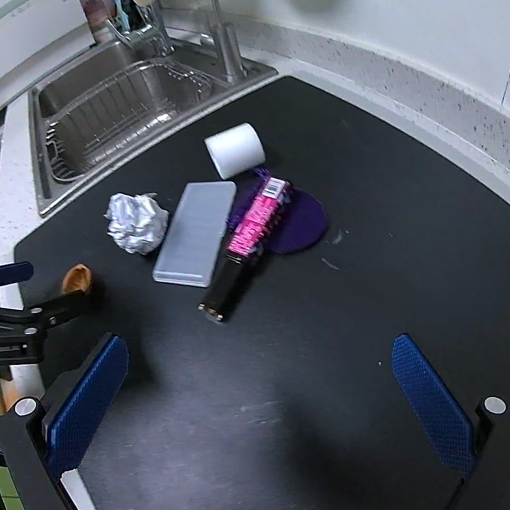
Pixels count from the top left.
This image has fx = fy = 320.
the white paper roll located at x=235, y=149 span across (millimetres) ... 48
